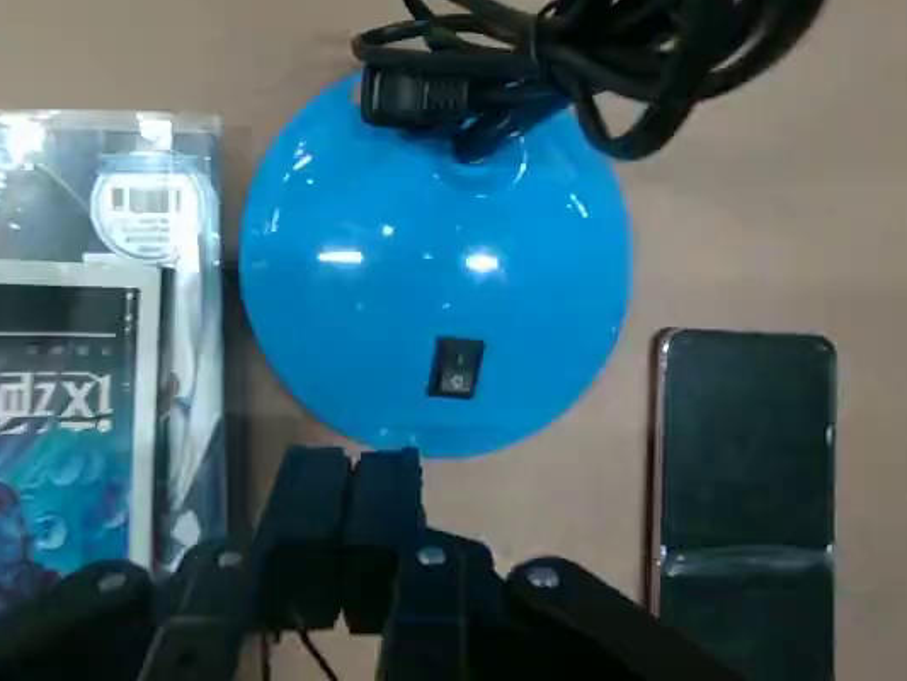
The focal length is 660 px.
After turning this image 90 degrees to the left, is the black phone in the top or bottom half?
top

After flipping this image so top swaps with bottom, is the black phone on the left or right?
right

